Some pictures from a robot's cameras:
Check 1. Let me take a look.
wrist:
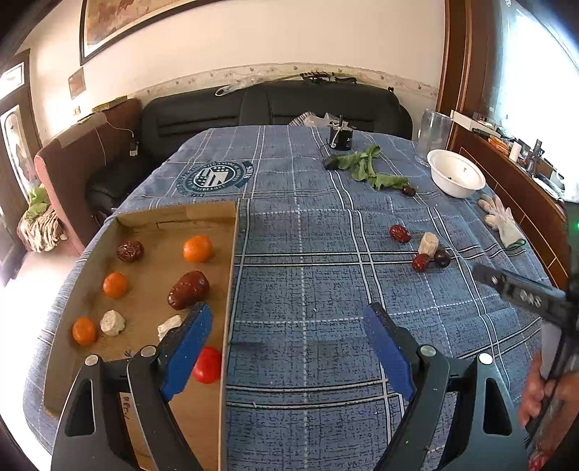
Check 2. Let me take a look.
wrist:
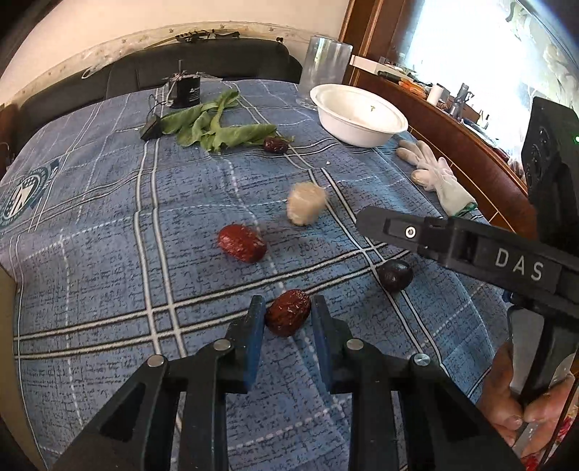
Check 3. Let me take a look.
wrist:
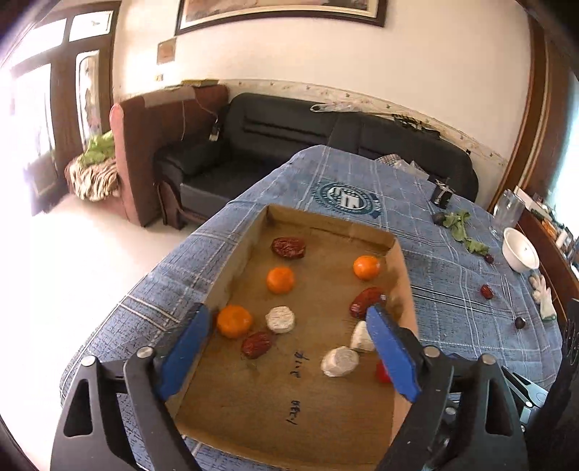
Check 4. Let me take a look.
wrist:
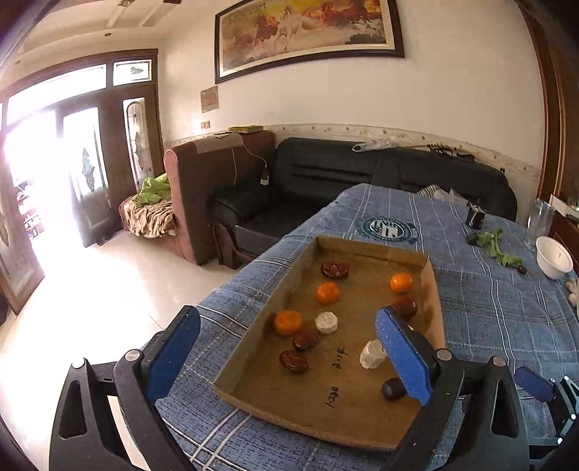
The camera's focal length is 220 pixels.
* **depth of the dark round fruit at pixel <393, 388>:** 16.2 centimetres
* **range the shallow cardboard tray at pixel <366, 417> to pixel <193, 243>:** 157.7 centimetres
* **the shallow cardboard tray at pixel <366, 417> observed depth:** 15.4 centimetres
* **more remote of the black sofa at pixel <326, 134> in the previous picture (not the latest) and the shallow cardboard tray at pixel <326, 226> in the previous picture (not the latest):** the black sofa
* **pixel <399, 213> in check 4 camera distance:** 56.5 centimetres
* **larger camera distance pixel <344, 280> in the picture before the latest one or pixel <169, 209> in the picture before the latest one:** pixel <169, 209> in the picture before the latest one
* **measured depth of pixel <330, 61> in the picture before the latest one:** 115.7 centimetres
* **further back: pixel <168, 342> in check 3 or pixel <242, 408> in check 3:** pixel <242, 408> in check 3
